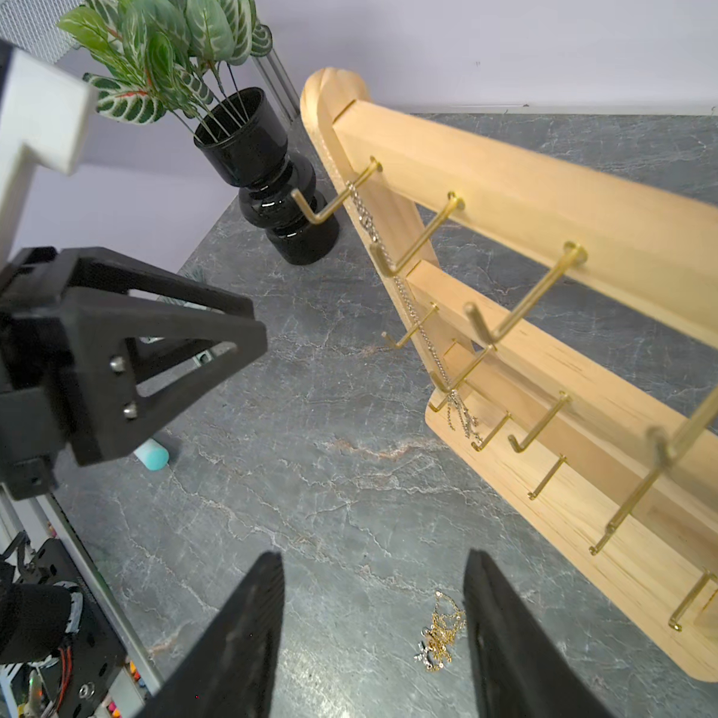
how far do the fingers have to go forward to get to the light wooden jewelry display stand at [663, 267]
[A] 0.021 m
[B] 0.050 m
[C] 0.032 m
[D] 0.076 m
A
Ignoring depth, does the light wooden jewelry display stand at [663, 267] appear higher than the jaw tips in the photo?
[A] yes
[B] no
A
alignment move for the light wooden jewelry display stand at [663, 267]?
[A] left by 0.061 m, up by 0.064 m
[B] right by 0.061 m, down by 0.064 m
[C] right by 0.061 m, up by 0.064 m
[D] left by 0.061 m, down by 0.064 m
C
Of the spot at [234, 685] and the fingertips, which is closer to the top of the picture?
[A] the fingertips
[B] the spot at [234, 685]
A
